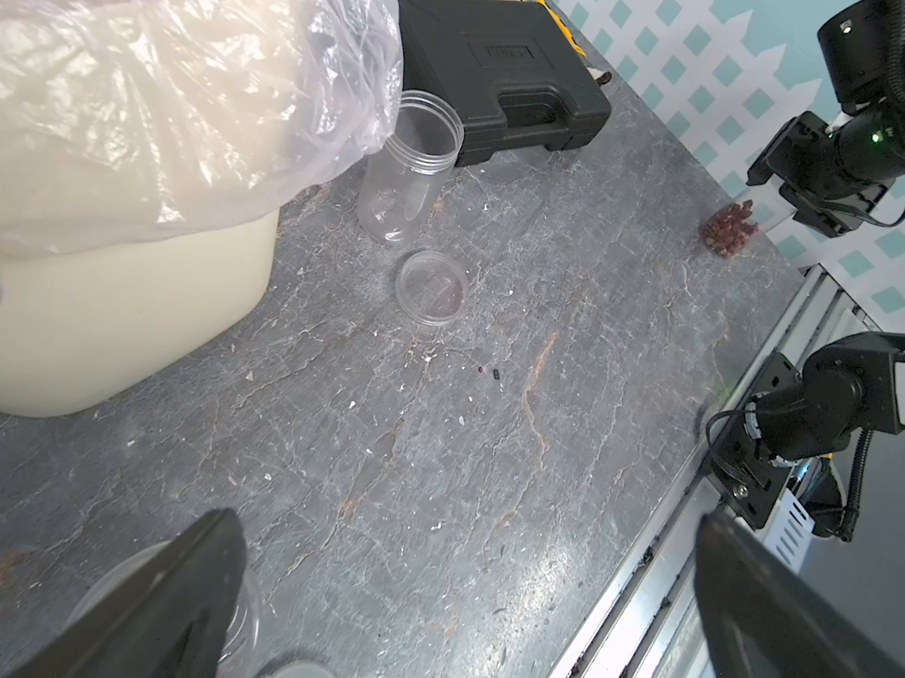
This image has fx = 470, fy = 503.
Right now, the empty open jar @ x=413, y=178 is 29 centimetres from the gripper tips.
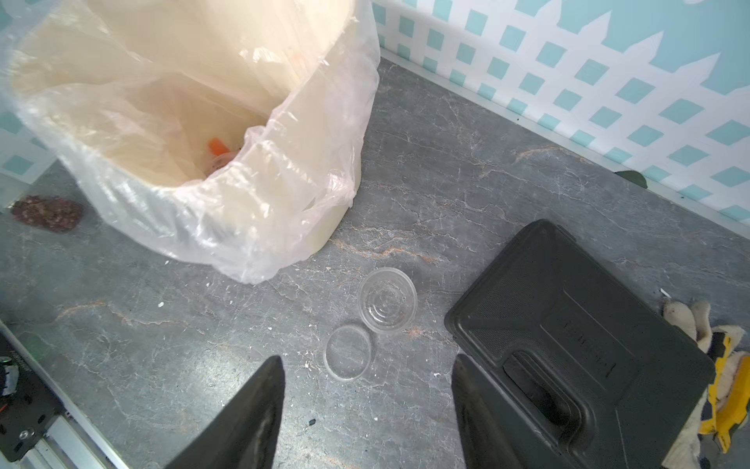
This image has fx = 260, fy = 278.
Right now, the black case @ x=568, y=324 is 32 centimetres from the gripper tips.
